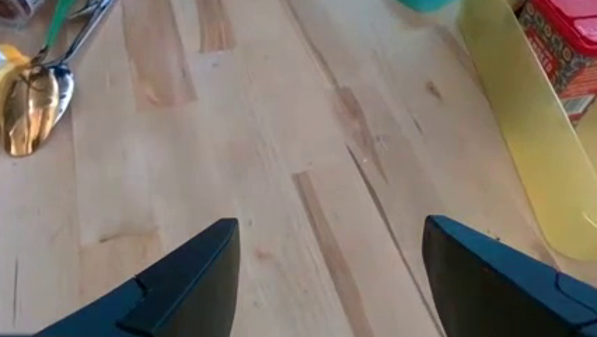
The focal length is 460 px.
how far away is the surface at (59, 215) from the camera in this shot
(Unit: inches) ~10.8 in
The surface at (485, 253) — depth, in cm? ~8.8 cm
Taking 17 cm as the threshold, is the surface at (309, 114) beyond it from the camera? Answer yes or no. yes
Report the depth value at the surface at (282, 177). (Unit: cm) ~29.8 cm
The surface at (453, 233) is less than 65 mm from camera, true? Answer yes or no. no
